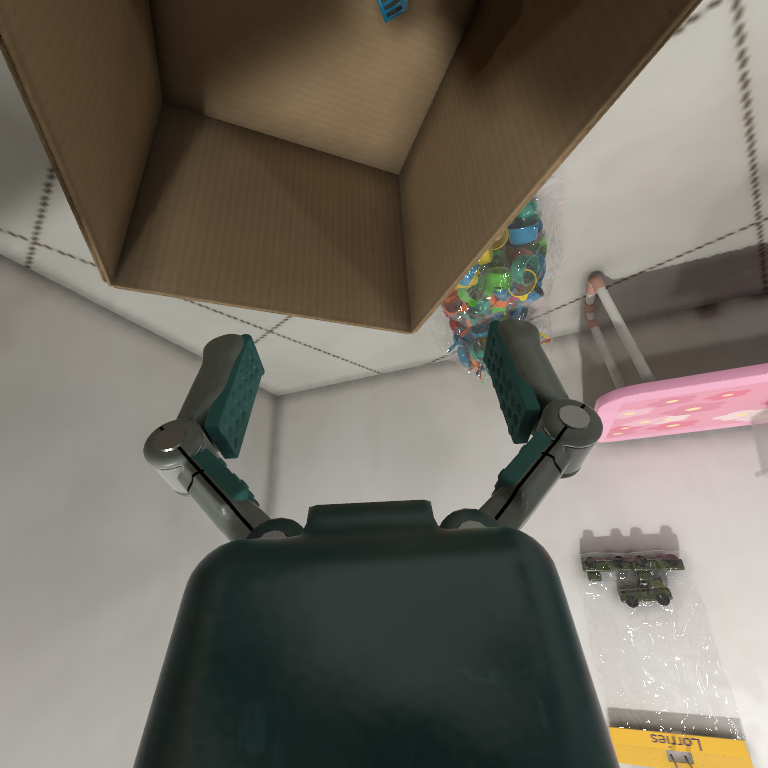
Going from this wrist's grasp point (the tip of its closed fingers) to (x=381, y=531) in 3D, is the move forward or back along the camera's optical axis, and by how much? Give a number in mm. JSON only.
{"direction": "back", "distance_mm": 57}

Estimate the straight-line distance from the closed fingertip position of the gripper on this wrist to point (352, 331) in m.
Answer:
0.76

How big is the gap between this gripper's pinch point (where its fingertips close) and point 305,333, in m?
0.78

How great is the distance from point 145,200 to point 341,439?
785mm

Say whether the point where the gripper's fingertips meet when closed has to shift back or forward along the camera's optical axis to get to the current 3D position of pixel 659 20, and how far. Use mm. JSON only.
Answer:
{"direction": "forward", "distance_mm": 59}

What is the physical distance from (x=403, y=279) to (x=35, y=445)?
2.058ft

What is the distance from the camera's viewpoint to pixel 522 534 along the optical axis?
0.06 metres

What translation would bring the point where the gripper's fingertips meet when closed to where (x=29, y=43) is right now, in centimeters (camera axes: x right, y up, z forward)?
(-16.2, 14.7, 6.2)

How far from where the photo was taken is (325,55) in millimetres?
380

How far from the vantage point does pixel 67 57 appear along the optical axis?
8.51 inches

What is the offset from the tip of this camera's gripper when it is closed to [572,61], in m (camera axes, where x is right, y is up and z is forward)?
(0.115, 0.178, 0.108)

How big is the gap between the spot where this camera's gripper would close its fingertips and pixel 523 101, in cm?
25.7

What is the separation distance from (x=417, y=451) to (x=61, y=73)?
0.87m

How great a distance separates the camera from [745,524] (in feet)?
2.26

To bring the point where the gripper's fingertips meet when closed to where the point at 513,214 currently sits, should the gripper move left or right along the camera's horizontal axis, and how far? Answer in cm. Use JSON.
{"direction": "right", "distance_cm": 9.4}

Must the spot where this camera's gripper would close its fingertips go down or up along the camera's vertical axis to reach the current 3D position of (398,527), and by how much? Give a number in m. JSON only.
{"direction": "down", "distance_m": 0.035}

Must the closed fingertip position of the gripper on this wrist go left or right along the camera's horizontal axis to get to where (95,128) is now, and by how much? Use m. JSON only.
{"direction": "left", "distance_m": 0.189}

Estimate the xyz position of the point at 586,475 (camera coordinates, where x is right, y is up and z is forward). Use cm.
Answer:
(42.4, -19.2, 81.1)

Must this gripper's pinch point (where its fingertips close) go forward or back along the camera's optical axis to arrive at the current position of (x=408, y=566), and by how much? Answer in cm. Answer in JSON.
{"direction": "back", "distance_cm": 6.4}

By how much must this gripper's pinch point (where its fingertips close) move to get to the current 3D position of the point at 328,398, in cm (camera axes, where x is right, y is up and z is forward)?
(-15.9, -5.4, 101.3)
